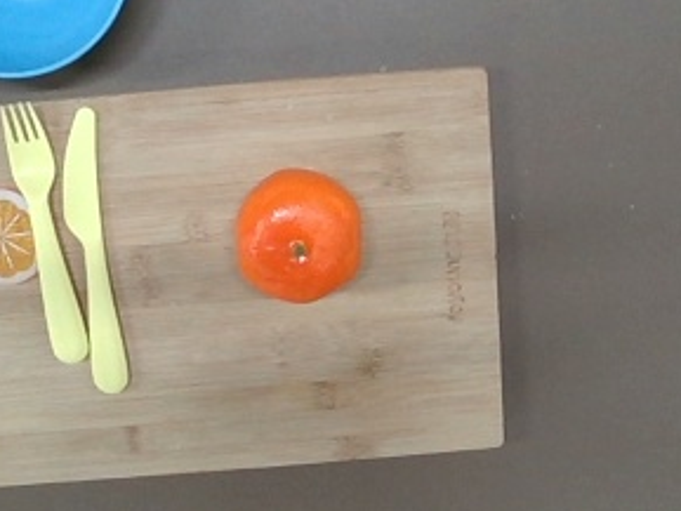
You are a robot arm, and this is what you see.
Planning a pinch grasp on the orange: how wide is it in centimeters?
6.8 cm
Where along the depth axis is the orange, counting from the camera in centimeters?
48.8 cm
